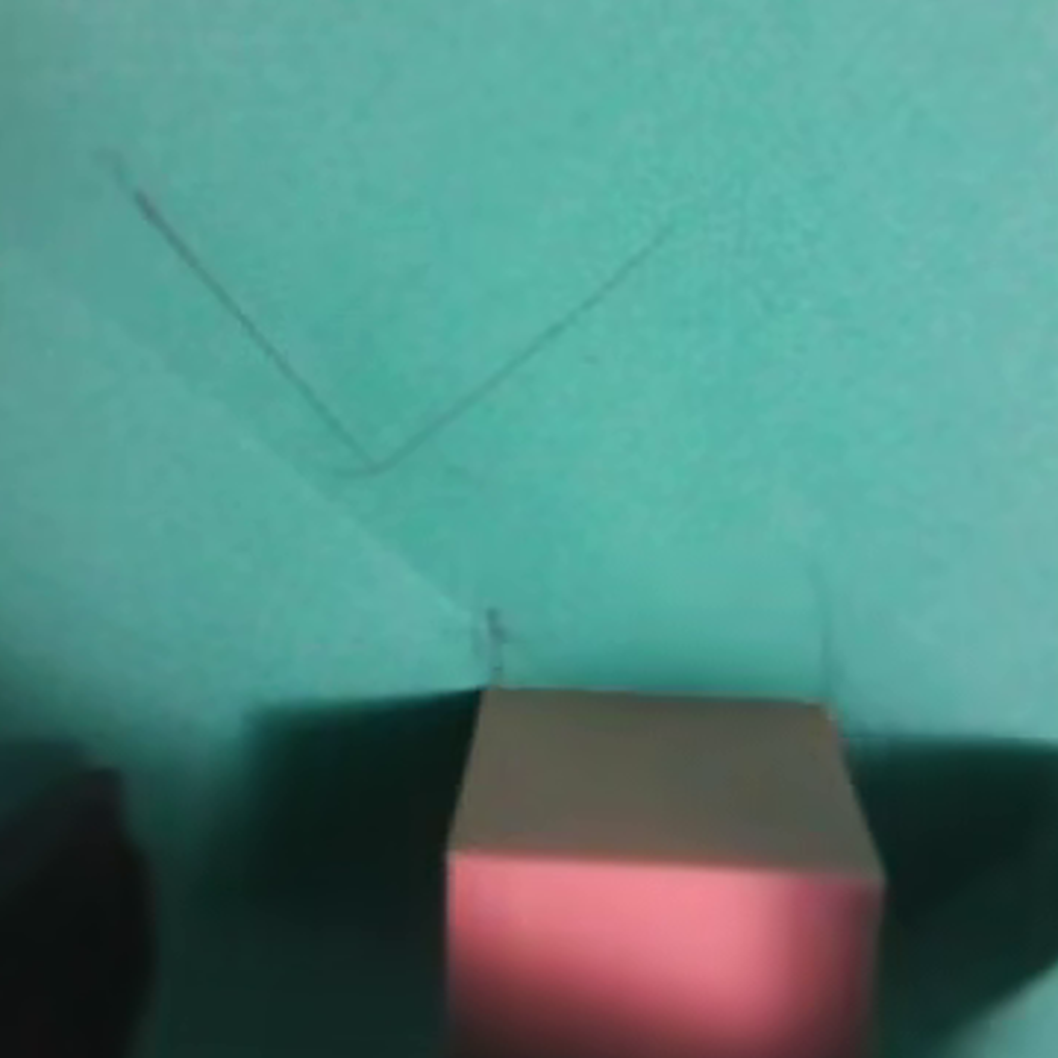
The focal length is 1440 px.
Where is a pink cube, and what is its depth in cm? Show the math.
Pixel: (662, 886)
Edges: (447, 948), (873, 953)
Span in the image = √((873 − 447)² + (953 − 948)²) = 426 px
Physical span ≈ 2.8 cm
Depth = focal length × physical span / span in the image = 1440 × 2.8 / 426 = 9.5 cm
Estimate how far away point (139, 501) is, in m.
0.121
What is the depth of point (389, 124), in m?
0.115
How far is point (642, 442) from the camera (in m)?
0.121
